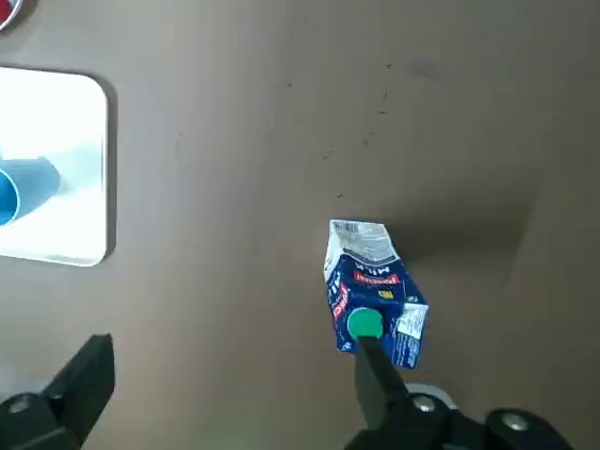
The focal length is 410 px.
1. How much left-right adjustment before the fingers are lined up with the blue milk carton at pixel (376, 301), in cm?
I'd say 11.4 centimeters right.
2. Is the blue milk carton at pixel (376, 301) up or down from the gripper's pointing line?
You'd move down.
